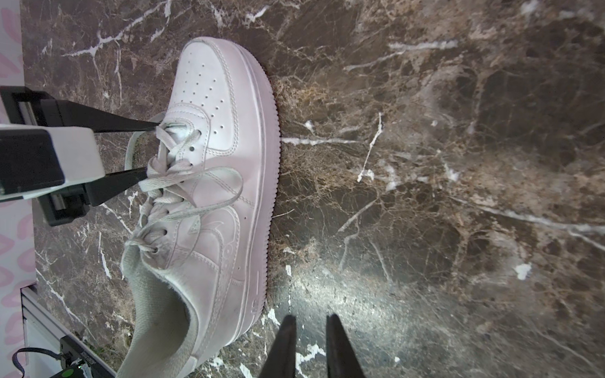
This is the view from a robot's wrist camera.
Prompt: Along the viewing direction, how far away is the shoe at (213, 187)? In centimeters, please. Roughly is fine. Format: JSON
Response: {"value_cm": 19}

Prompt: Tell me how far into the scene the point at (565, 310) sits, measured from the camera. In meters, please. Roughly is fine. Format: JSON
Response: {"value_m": 0.15}

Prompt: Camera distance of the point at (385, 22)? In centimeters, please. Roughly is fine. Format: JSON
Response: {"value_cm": 18}

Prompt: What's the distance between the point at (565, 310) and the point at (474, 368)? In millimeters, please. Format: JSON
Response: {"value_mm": 73}

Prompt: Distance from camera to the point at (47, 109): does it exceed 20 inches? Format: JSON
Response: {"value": false}

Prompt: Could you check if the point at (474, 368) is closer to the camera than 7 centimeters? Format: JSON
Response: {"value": false}

